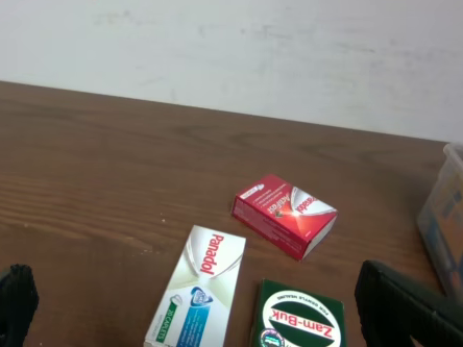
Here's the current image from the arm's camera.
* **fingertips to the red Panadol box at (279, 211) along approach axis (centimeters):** 22
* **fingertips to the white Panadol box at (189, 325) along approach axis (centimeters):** 9
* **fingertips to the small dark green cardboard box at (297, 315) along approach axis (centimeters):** 10
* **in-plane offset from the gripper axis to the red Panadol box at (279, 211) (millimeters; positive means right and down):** 93, 125
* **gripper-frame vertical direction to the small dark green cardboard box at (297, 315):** down
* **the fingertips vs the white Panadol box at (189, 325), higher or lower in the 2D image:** higher
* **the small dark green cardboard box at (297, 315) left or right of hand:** right
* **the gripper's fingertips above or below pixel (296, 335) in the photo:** above
